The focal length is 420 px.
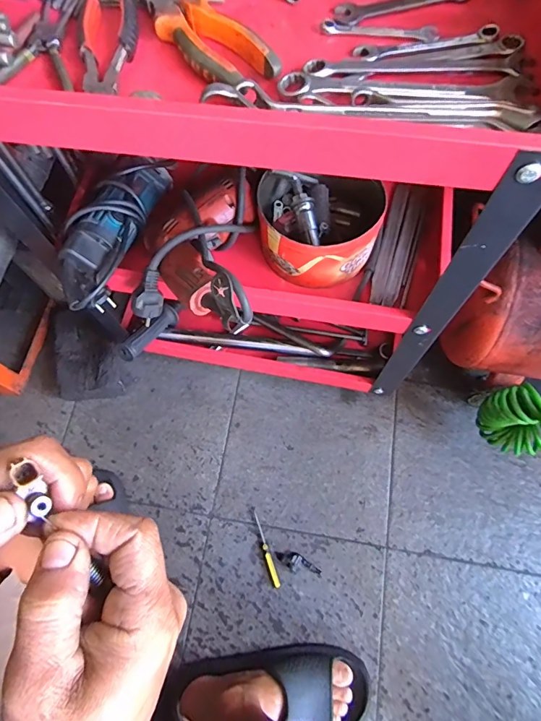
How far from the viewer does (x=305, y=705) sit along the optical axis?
564 millimetres

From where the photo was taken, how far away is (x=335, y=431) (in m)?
0.76

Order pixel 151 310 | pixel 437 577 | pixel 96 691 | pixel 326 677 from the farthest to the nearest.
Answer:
pixel 437 577 → pixel 326 677 → pixel 151 310 → pixel 96 691

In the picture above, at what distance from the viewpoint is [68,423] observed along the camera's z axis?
2.525ft

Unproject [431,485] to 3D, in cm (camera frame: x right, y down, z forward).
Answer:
(27.5, 21.3, 71.7)

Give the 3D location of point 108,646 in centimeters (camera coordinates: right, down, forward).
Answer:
(-7.0, 12.3, 18.0)

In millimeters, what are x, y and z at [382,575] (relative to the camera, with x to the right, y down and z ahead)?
(179, 345, 673)

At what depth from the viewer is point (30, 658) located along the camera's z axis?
0.559 ft

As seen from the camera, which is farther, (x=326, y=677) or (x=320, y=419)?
(x=320, y=419)

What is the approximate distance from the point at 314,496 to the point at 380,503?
0.11m

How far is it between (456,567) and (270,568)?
0.980ft

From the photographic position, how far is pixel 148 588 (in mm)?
191

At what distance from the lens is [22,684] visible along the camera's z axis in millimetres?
168

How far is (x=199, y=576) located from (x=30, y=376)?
0.48 meters

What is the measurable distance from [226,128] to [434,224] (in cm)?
36.7

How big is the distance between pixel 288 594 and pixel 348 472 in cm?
21.6

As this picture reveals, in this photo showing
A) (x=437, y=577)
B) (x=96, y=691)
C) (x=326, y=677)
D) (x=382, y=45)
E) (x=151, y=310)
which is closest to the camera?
(x=96, y=691)

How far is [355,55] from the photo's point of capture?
1.158 feet

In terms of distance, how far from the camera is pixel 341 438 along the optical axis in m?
0.76

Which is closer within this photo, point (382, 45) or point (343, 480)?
point (382, 45)

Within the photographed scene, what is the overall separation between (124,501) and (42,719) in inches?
22.76

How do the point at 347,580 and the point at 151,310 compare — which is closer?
the point at 151,310

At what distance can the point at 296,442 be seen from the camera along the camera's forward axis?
756mm
